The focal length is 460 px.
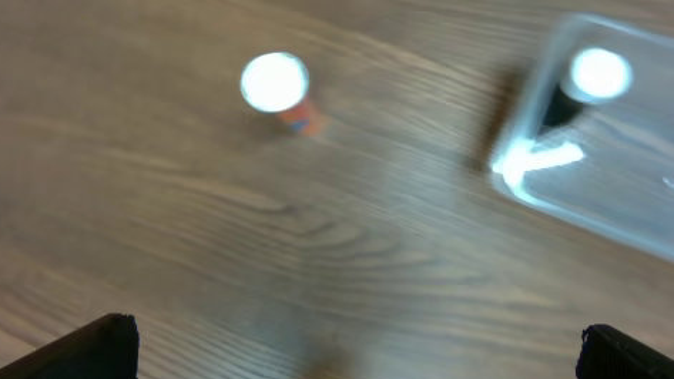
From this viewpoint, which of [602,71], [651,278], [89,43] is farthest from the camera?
[89,43]

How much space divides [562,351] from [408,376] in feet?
0.425

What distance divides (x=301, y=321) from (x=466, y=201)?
172 millimetres

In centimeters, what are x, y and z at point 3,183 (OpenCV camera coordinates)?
(-29.3, -0.6, 41.6)

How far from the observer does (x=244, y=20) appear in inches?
15.81

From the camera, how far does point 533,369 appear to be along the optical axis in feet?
1.245

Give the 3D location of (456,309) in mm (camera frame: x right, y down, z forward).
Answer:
(100, 100, 385)

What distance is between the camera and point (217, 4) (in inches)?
15.89

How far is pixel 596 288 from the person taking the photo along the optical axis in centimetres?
37.6

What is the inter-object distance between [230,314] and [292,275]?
0.063 m

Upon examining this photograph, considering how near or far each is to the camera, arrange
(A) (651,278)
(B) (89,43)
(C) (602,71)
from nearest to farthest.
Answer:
(C) (602,71), (A) (651,278), (B) (89,43)

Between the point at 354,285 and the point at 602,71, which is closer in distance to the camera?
the point at 602,71

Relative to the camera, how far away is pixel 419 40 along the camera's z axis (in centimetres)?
39.0

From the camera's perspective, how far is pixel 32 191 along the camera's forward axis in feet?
1.359

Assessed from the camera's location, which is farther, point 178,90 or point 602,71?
point 178,90

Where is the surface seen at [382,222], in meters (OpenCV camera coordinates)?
(0.039, 0.028, 0.390)

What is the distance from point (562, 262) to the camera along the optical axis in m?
0.379

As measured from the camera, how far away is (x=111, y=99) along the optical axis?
0.410 meters

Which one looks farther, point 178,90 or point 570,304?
point 178,90

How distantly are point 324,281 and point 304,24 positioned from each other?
0.722 feet

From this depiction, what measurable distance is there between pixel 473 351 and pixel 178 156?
300 millimetres

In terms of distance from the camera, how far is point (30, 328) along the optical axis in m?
0.412

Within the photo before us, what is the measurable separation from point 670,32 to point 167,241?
465 millimetres
